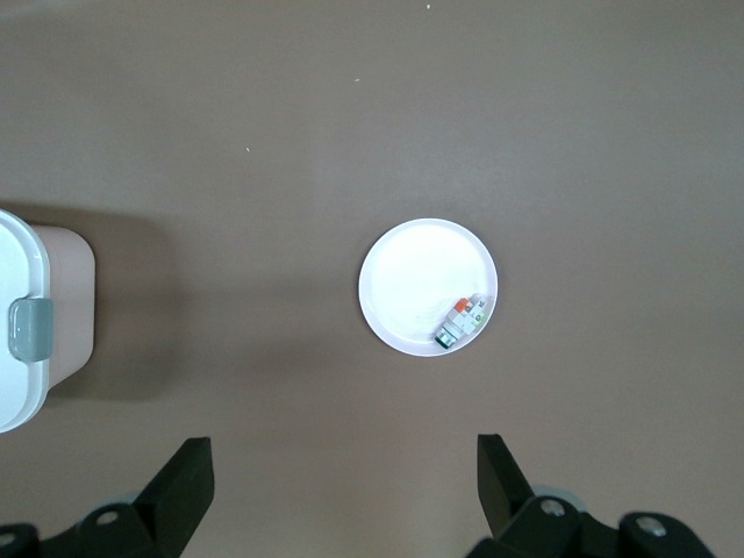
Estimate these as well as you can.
What forward distance along the gripper's axis separates the fingertips from the white lid at (24, 260) (millimetres)? Leave out the unit.
=> 293
The white lid at (24, 260) - right of the hand or not?
=> no
tell me up or down in the wrist image to point at the white lid at (24, 260)
=> up
